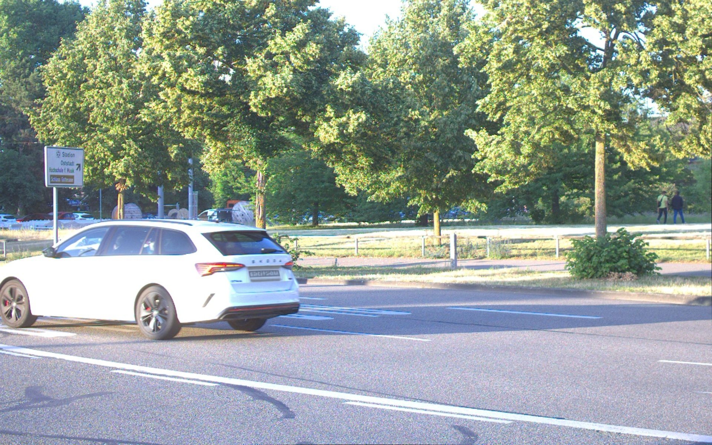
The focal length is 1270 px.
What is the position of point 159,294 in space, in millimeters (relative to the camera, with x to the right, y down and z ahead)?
(-2341, 911, 15312)

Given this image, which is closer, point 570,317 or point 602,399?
point 602,399

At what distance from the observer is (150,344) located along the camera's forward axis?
14.9m

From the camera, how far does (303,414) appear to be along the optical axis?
32.0 feet

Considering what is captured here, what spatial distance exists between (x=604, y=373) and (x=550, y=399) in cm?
193

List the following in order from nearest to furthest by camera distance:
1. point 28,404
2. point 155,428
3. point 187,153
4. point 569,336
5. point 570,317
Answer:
point 155,428, point 28,404, point 569,336, point 570,317, point 187,153

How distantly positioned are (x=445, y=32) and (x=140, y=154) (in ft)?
39.4

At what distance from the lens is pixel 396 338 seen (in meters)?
15.8

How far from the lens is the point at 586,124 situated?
27156 mm

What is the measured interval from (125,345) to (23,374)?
279cm

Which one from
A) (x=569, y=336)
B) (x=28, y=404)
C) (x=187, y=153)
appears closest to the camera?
(x=28, y=404)

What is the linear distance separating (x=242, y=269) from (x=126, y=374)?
8.94 feet

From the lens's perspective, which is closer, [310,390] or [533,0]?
[310,390]

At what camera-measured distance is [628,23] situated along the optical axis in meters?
25.1

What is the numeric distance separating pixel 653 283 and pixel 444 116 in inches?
560

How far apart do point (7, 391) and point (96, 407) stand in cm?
132

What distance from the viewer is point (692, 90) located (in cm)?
2573

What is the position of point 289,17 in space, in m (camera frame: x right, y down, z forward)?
(-1.65, -5.16, 32.88)

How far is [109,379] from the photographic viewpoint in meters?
11.7

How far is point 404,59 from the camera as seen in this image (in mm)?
38898

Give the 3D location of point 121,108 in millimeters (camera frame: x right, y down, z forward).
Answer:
(-7921, -3700, 43362)

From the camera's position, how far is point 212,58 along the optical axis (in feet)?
104

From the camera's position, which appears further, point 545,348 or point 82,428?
point 545,348
